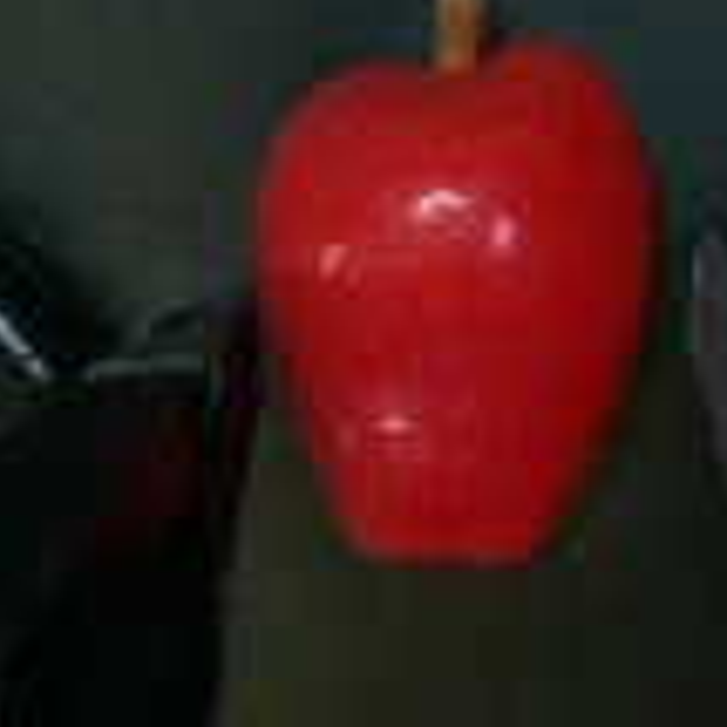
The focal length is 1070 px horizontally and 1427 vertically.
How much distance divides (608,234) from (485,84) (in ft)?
0.071

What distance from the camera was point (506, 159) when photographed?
0.132 metres

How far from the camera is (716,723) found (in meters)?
0.168

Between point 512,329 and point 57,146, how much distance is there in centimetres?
7.4

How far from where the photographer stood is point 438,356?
13.6 cm

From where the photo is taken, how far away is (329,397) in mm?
141

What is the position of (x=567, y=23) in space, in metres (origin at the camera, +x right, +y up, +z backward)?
(0.028, 0.035, -0.143)

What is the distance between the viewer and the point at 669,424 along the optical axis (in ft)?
0.514

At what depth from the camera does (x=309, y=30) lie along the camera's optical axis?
0.493 ft

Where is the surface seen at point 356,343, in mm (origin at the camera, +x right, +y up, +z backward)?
(-1, 2, -137)

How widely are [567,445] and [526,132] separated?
0.103ft

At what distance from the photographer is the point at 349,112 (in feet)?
0.457

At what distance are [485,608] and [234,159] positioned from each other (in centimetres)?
6.5

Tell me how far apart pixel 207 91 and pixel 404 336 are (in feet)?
0.143

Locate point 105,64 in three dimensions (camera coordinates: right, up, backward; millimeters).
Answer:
(-38, 33, -157)

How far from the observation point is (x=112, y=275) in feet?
0.543

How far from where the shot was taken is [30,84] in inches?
6.29
